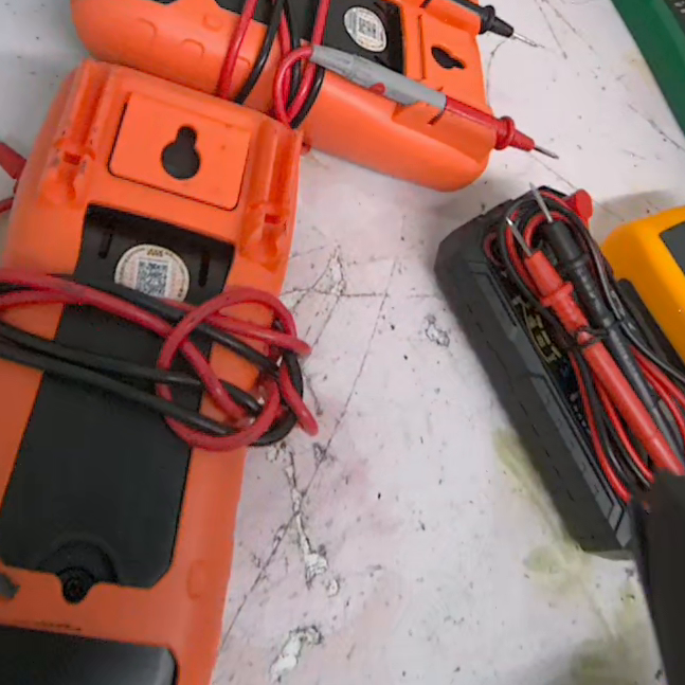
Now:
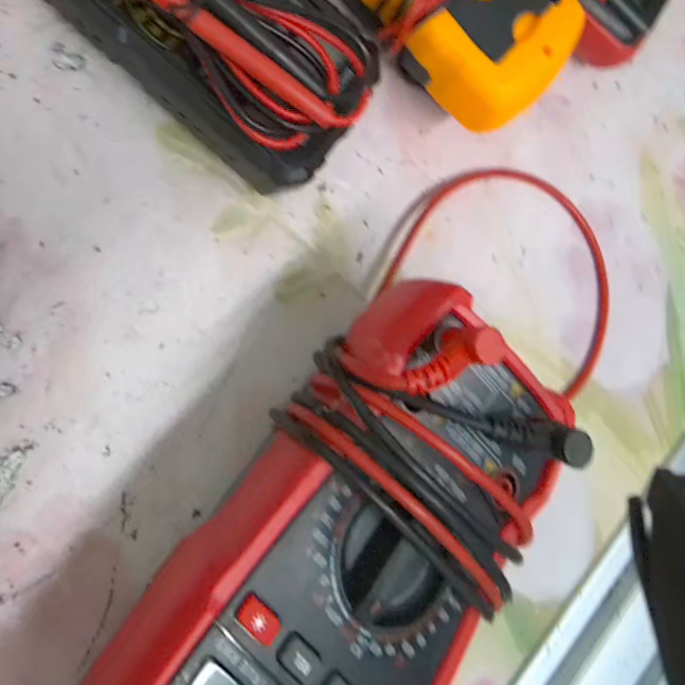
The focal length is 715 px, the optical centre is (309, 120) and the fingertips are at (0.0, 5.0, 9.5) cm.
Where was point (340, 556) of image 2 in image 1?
out of view
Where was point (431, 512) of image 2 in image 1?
out of view
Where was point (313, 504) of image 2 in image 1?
out of view
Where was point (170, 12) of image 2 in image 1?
[573, 331]
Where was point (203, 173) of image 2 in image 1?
[526, 497]
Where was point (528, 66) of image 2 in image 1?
out of view
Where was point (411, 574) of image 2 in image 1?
out of view
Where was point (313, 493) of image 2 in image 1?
out of view
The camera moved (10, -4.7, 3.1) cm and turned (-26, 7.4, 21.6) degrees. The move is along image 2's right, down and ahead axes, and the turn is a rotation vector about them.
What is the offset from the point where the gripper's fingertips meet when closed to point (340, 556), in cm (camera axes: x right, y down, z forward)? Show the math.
Same point in image 1: out of view, so can't triangulate
Depth ≈ 19.8 cm
Right of the camera ≈ 0.9 cm
Down from the camera ≈ 11.3 cm
Offset = (right, down, depth) − fingertips = (0.9, 11.3, 19.8) − (0.0, 5.0, 9.5) = (0.9, 6.3, 10.3) cm
Between the fingers? no
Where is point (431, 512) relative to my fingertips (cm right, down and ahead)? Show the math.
Same point in image 1: out of view, so can't triangulate
Depth ≈ 20.0 cm
Right of the camera ≈ 3.4 cm
Down from the camera ≈ 10.3 cm
Offset = (right, down, depth) − fingertips = (3.4, 10.3, 20.0) − (0.0, 5.0, 9.5) = (3.4, 5.3, 10.5) cm
Between the fingers? no
